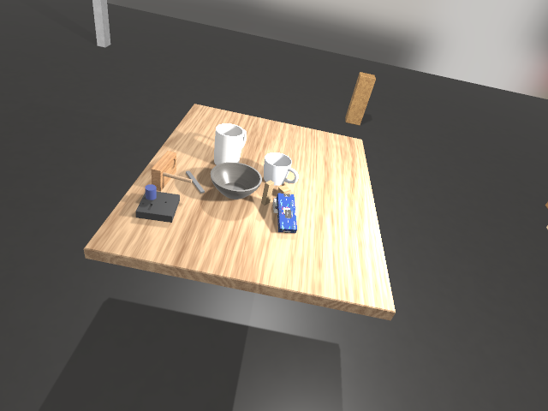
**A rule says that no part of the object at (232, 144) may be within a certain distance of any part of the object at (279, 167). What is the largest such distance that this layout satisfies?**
74 mm

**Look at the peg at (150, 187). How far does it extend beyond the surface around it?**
27 mm

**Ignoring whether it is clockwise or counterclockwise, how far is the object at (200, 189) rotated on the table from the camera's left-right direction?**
57 degrees

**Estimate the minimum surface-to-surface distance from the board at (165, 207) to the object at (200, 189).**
59 mm

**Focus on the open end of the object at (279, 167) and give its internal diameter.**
70 mm

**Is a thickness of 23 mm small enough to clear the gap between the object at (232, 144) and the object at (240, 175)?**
yes

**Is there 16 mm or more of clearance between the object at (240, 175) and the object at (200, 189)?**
yes

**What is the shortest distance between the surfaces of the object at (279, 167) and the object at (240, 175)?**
35 mm

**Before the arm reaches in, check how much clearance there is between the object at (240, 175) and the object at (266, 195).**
13 mm

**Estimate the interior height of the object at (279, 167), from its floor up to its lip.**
59 mm

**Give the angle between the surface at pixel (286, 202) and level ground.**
17 degrees

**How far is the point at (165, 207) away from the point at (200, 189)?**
122 mm

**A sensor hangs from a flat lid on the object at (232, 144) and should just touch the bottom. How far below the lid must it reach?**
97 mm

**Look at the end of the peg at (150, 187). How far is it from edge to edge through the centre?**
24 mm

